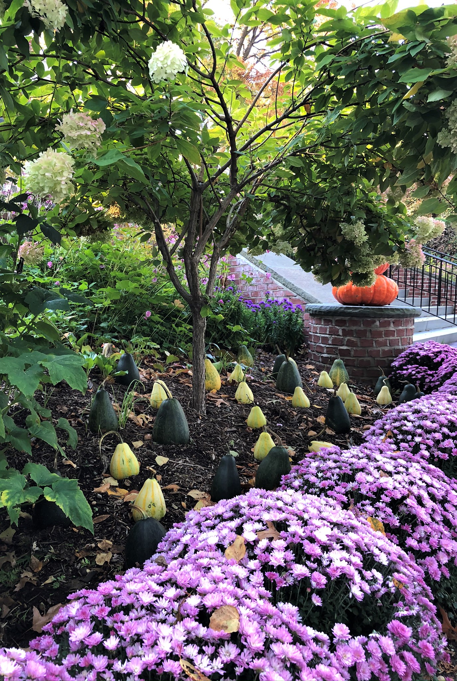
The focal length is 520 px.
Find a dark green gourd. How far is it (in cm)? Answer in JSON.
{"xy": [143, 541], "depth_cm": 212.9}
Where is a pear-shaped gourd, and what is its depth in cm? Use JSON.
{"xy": [225, 480], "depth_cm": 246.4}
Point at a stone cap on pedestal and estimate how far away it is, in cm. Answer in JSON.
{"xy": [362, 310], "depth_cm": 462.8}
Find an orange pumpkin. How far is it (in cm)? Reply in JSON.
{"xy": [368, 293], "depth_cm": 488.5}
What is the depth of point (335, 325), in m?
4.76
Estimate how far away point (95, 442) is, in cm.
272.0
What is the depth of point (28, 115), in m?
2.20
